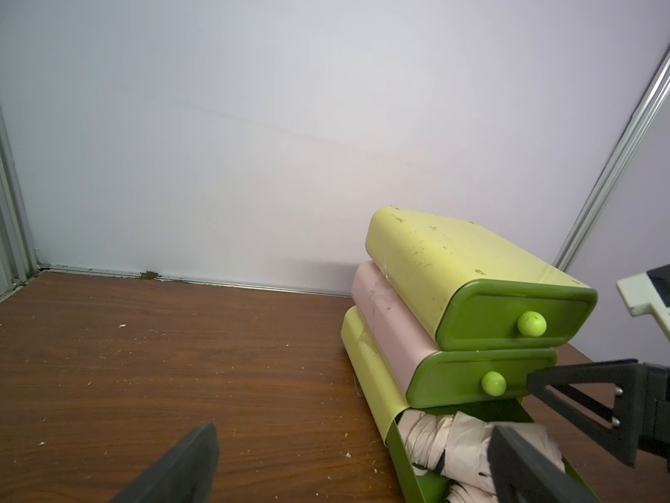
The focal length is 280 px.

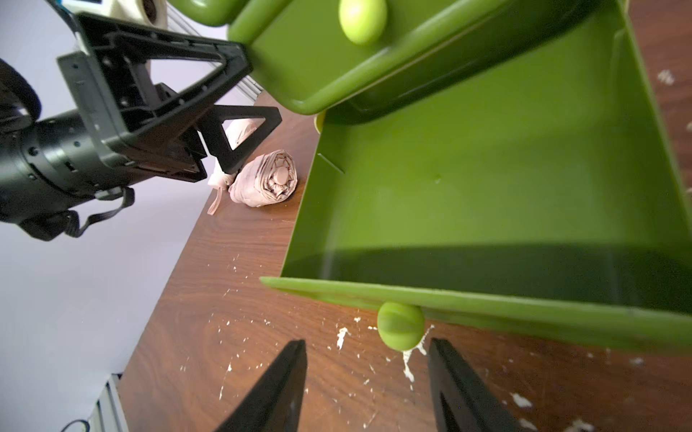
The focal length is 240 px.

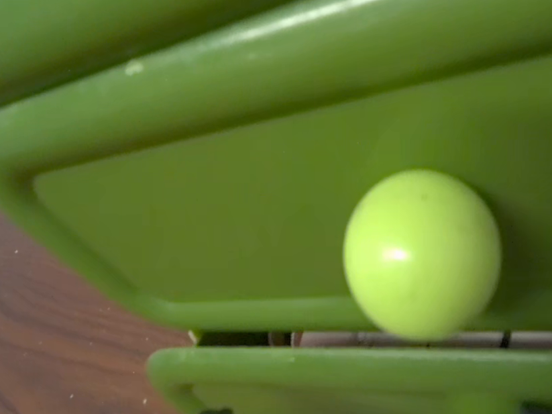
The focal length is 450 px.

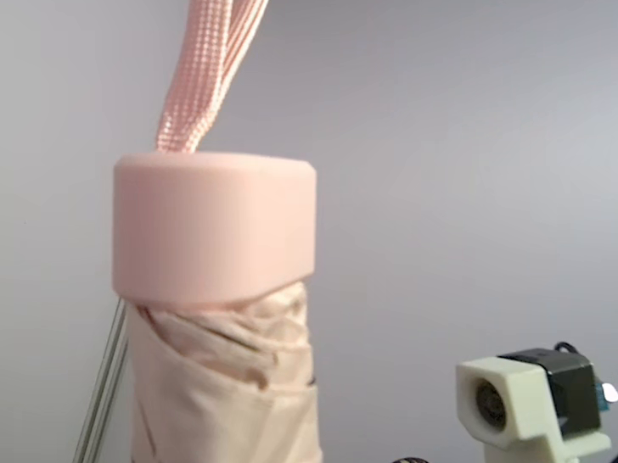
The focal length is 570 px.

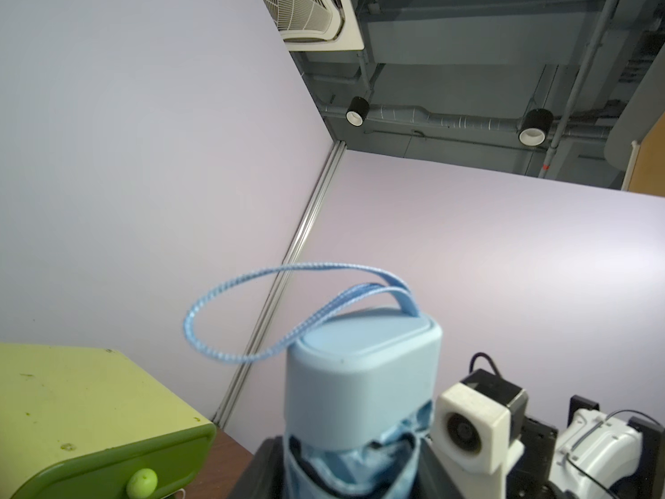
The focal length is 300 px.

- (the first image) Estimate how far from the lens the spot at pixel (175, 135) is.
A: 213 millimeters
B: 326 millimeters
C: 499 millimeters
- C
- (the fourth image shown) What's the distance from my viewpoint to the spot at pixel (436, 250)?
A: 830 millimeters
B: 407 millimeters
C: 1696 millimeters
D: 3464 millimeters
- A
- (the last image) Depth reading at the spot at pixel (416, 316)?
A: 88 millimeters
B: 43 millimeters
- A
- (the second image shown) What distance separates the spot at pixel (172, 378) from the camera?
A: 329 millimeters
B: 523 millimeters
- A
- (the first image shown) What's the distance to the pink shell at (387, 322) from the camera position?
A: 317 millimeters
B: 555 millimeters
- A
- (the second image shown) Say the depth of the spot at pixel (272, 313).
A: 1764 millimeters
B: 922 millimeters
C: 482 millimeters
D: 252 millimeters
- D
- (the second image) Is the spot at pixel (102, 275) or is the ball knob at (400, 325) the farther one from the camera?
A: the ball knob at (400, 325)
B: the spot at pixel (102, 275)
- B
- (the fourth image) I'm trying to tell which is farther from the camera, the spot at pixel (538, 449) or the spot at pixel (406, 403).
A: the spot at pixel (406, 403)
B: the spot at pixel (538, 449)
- A
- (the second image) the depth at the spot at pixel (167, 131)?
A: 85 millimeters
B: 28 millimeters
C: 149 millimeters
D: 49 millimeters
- C
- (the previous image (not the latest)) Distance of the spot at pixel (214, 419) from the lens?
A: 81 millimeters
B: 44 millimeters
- A
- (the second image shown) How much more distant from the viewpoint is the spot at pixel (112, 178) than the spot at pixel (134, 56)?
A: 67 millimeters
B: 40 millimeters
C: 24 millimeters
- B
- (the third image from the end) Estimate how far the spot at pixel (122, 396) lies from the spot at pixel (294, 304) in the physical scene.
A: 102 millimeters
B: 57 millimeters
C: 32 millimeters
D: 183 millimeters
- D
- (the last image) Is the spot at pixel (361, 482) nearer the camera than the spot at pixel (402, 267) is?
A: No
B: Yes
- B
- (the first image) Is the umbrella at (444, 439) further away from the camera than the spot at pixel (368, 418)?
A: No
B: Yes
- A
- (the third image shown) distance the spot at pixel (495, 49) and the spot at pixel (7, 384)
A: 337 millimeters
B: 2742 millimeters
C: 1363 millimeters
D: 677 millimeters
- A
